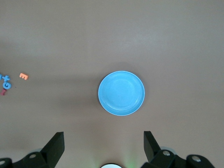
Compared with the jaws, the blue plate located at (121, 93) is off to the right.
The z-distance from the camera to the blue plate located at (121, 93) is 59.2 centimetres.
